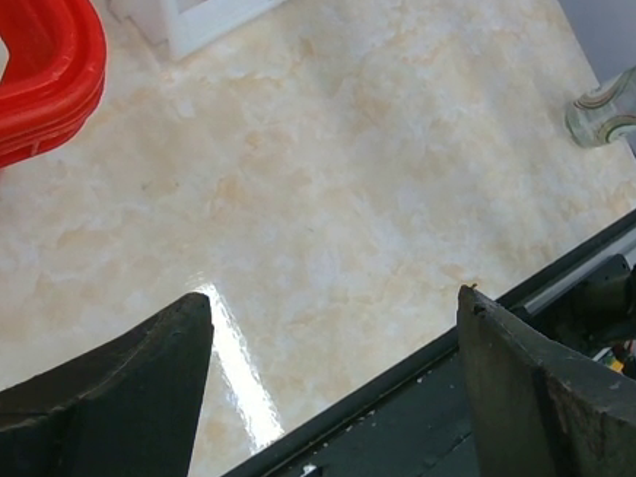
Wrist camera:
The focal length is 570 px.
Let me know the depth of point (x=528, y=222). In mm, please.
583 millimetres.
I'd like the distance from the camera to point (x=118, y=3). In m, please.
0.402 metres.
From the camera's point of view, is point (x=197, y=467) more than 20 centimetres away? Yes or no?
Yes.
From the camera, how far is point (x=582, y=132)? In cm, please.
64.9 centimetres.
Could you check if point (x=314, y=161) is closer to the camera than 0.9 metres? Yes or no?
Yes.
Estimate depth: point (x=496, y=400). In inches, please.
4.4 inches.
